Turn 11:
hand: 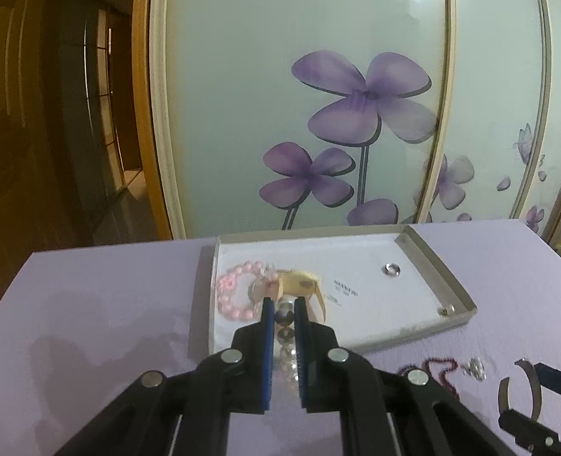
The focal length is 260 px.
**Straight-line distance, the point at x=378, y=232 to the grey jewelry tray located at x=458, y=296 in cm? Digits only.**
16.3

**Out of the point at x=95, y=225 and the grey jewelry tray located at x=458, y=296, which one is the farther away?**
point at x=95, y=225

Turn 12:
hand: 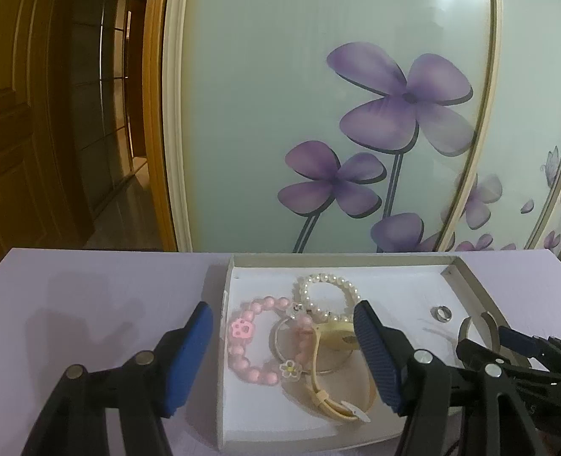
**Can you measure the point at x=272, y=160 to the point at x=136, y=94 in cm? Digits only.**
271.8

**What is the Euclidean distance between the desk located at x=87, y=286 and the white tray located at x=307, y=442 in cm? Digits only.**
27.2

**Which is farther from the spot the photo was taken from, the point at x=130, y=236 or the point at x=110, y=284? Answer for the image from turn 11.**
point at x=130, y=236

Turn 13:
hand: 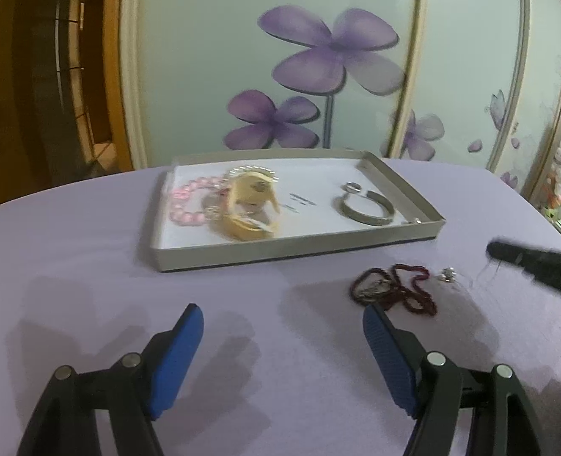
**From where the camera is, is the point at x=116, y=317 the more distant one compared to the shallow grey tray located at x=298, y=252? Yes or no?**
no

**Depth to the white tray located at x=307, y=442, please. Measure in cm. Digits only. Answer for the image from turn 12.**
13.3

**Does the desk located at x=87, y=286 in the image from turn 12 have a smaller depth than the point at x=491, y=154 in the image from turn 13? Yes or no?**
yes

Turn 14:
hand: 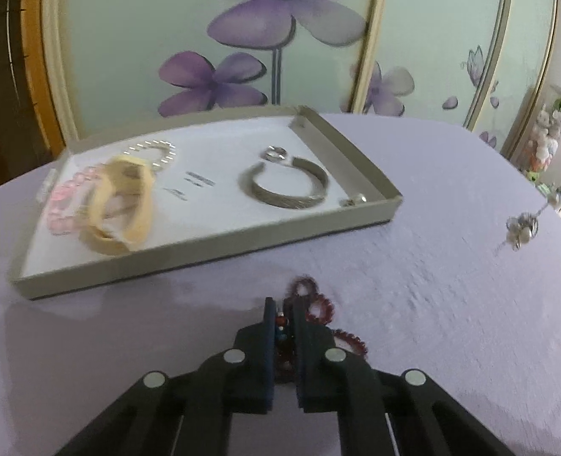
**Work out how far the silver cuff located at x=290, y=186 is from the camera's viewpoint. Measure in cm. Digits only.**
22.0

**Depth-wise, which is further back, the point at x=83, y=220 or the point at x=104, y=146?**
point at x=104, y=146

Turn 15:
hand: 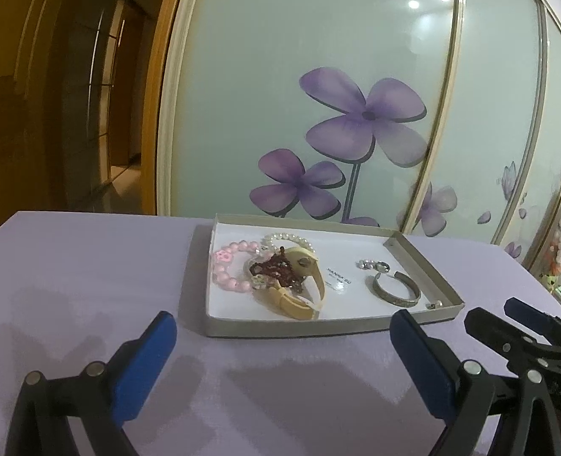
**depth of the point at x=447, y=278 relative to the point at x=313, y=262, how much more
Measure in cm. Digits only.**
7.9

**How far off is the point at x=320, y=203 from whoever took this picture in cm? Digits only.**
78.8

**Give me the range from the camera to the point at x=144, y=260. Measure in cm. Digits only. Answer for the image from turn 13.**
21.1

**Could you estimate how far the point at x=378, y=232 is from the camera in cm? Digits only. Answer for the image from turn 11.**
38.6

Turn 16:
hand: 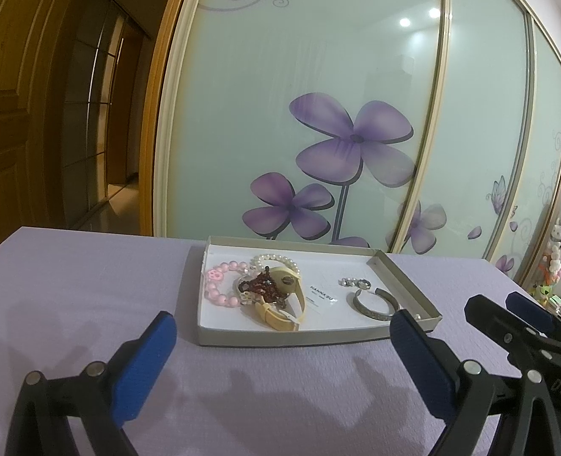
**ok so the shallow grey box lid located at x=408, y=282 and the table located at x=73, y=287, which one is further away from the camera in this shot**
shallow grey box lid

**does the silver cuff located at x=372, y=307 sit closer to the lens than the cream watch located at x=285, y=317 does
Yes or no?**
no

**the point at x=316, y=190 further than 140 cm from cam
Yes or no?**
no

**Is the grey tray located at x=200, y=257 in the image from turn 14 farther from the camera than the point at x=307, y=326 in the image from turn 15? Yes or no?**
no

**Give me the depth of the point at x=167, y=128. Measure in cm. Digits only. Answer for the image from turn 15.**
58.5

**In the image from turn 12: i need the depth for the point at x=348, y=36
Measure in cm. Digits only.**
43.6

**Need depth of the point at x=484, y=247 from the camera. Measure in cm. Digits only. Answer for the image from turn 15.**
51.8

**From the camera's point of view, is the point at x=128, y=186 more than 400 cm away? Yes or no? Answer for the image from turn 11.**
no

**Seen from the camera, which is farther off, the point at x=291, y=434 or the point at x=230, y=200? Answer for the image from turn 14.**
point at x=230, y=200

